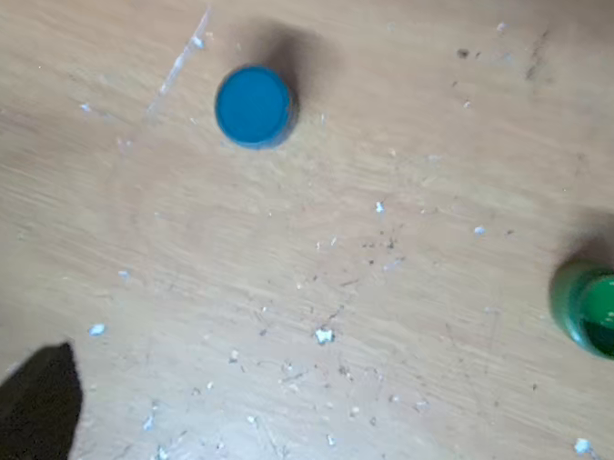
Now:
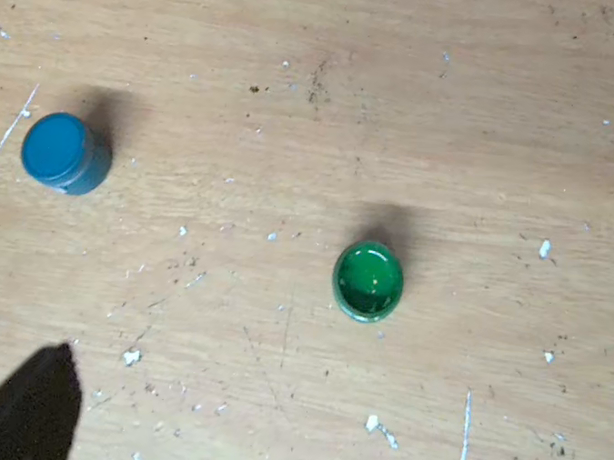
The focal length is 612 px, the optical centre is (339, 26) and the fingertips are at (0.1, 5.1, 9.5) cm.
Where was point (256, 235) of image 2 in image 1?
[461, 226]
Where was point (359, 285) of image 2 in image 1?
[596, 316]
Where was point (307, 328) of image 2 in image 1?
[515, 336]
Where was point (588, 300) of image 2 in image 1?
out of view
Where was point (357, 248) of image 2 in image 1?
[593, 272]
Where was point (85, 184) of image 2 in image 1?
[276, 143]
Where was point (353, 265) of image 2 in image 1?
[592, 293]
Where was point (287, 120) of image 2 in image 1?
[501, 97]
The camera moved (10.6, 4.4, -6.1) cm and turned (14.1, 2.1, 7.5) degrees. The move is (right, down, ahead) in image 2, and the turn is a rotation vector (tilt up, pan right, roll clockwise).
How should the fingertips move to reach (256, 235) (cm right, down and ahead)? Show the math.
In image 1: (461, 226)
Lens distortion: small
Without the rotation = (461, 226) rotated by (-14.1, -2.1, -7.5) degrees = (489, 389)
Parallax in x = 489 − 256 = 233 px
Pixels from centre = 489 − 339 = 150 px
Depth = (focal length × move right − pixels from centre × move ahead) ÷ parallax = (612 × 10.6 − 150 × (-6.1)) ÷ 233 = (6487.2 − (-915)) ÷ 233 = 7402.2 ÷ 233 = 31.8 cm
Right of the camera ≈ -4.3 cm
Down from the camera ≈ 10.2 cm
Offset = (right, down, depth) − fingertips = (-4.3, 10.2, 31.8) − (0.1, 5.1, 9.5) = (-4.4, 5.1, 22.3) cm
Is that point where the fingertips would close? no
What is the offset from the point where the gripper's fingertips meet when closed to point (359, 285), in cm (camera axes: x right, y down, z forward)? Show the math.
In image 1: (596, 316)
Lens distortion: small
Without the rotation = (596, 316) rotated by (-14.1, -2.1, -7.5) degrees = (659, 478)
Parallax in x = 659 − 359 = 300 px
Pixels from centre = 659 − 339 = 320 px
Depth = (focal length × move right − pixels from centre × move ahead) ÷ parallax = (612 × 10.6 − 320 × (-6.1)) ÷ 300 = (6487.2 − (-1952)) ÷ 300 = 8439.2 ÷ 300 = 28.1 cm
Right of the camera ≈ 0.9 cm
Down from the camera ≈ 11.1 cm
Offset = (right, down, depth) − fingertips = (0.9, 11.1, 28.1) − (0.1, 5.1, 9.5) = (0.8, 6.0, 18.6) cm
Is that point where the fingertips would close? no
